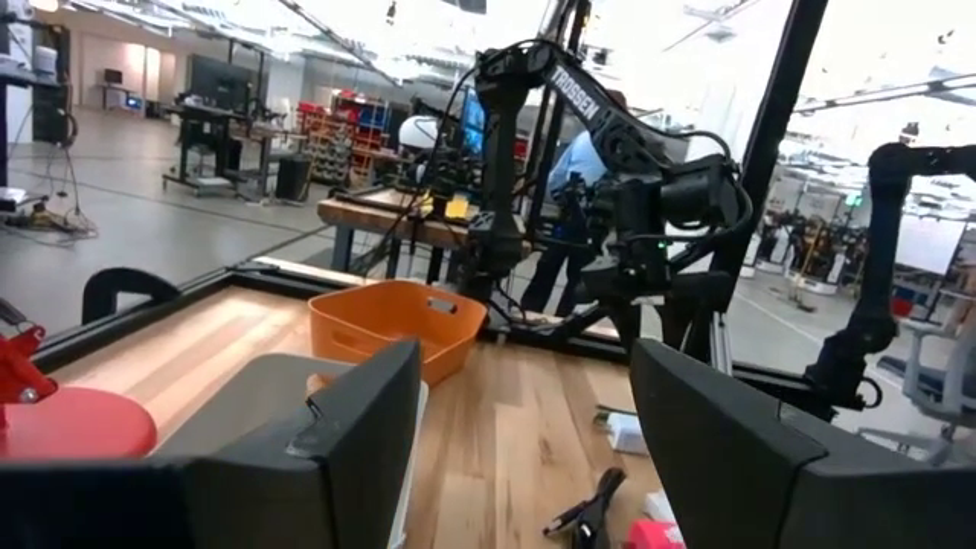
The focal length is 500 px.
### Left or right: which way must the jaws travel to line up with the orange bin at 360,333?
It's left for the orange bin at 360,333.

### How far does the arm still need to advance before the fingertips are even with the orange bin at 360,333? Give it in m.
0.35 m along the approach axis.

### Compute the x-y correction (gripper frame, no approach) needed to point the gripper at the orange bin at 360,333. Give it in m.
Move 0.14 m left and 0.16 m down.

